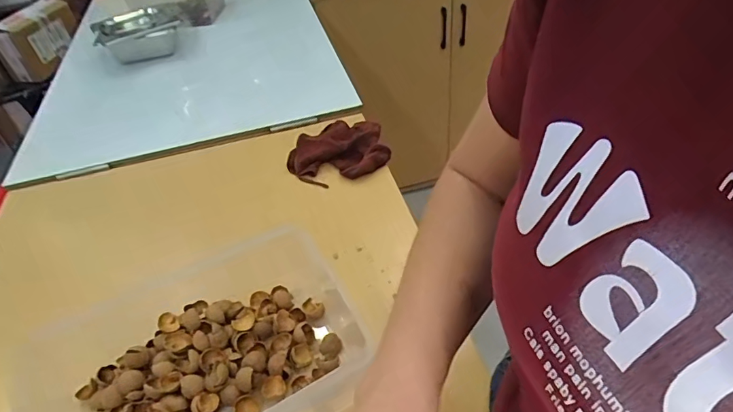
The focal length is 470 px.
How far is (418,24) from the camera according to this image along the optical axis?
54.54 inches

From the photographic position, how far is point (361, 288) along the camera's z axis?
1.855ft

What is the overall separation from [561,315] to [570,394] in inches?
1.19

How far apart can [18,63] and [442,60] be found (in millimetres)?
1146

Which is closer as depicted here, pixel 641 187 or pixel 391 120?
pixel 641 187

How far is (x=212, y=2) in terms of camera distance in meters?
1.350

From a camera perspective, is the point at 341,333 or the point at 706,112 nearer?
the point at 706,112

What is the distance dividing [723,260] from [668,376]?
41 mm

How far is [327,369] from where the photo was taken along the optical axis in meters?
0.482

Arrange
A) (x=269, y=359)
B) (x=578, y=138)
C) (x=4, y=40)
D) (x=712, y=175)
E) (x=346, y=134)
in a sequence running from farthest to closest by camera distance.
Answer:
(x=4, y=40) → (x=346, y=134) → (x=269, y=359) → (x=578, y=138) → (x=712, y=175)

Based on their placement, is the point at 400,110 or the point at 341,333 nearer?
the point at 341,333

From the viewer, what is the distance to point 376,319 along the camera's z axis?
533mm

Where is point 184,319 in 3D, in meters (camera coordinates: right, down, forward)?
(-0.194, 0.122, 0.507)

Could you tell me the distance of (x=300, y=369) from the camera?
0.492m

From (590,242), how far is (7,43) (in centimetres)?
140.4

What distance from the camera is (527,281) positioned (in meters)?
0.210

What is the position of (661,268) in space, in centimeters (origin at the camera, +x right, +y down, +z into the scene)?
(10.1, 2.2, 16.2)

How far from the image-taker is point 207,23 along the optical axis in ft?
3.783

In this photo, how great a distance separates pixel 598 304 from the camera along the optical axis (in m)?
0.177

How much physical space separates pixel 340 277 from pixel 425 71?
1.056m

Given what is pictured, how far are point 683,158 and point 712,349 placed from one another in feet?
0.205

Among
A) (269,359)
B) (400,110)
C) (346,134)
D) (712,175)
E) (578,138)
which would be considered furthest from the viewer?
(400,110)

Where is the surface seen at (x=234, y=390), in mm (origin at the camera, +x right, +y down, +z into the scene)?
(-131, 183, 470)
